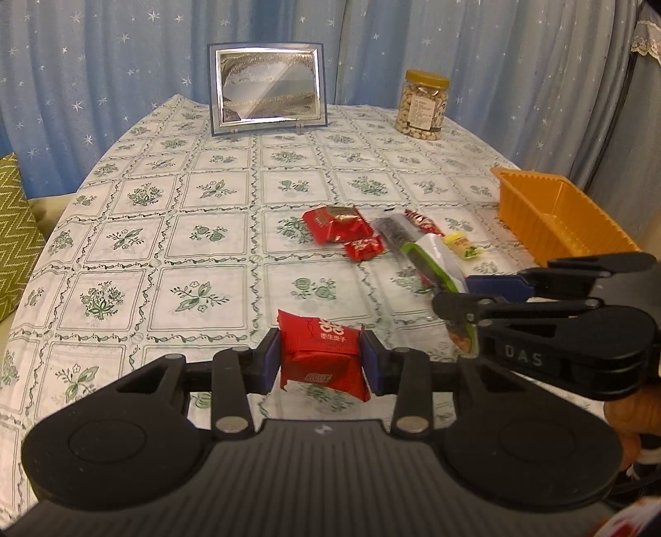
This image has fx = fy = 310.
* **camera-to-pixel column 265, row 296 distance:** 262 millimetres
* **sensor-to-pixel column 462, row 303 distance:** 173 millimetres
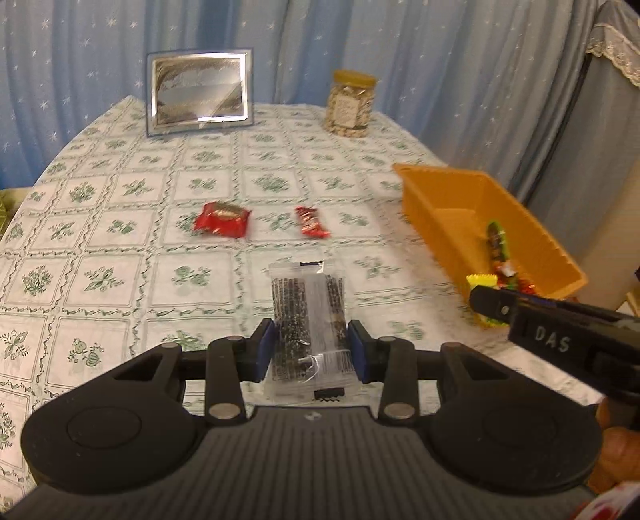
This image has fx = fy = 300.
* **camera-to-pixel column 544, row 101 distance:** 873 millimetres
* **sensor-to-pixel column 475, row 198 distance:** 466 millimetres
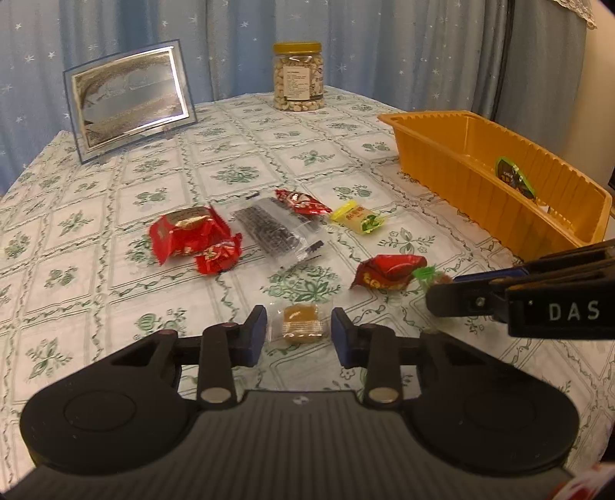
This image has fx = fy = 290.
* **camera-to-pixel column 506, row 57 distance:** 819 millimetres
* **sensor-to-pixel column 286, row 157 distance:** 353 millimetres
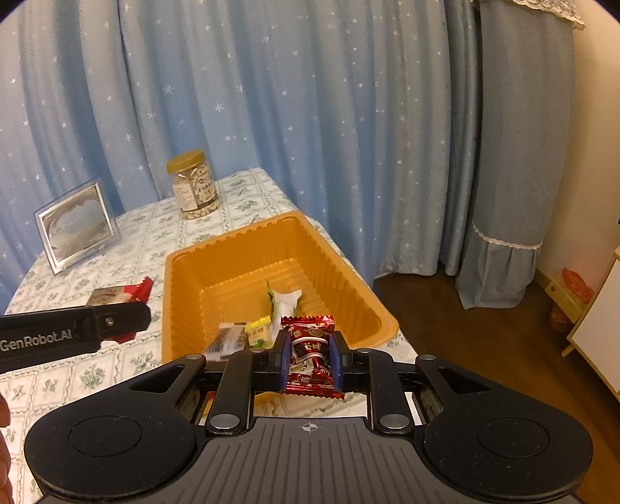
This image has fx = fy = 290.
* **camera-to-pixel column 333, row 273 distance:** 328 millimetres
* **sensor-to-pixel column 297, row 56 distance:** 755 millimetres
